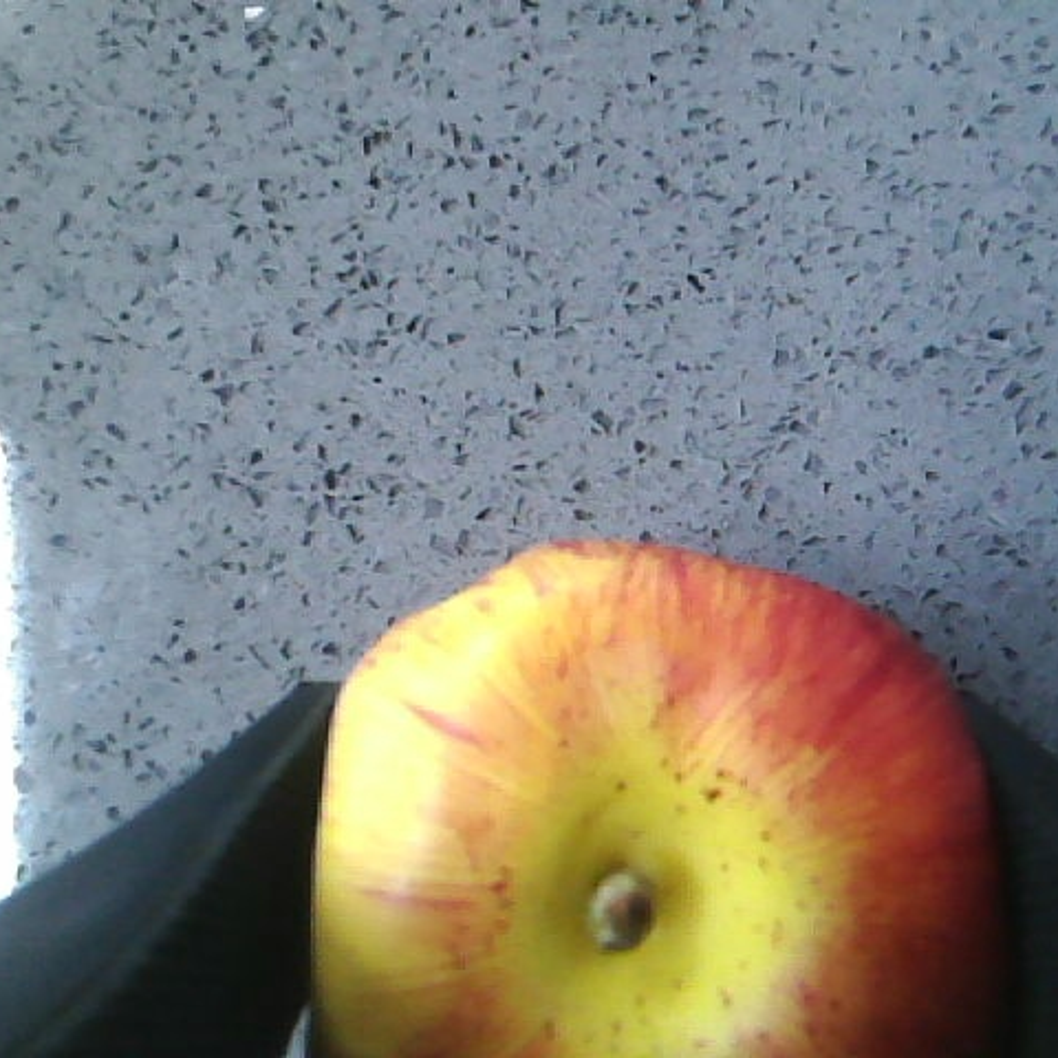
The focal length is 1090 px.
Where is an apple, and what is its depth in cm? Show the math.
Location: (657, 805)
Endpoints: (322, 800), (988, 800)
Size in the image = 988 - 322 = 666 px
Physical size ≈ 5.6 cm
Depth = focal length * physical size / size in the image = 1090 * 5.6 / 666 = 9.2 cm
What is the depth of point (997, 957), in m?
0.089
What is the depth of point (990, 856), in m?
0.091
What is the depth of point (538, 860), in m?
0.086
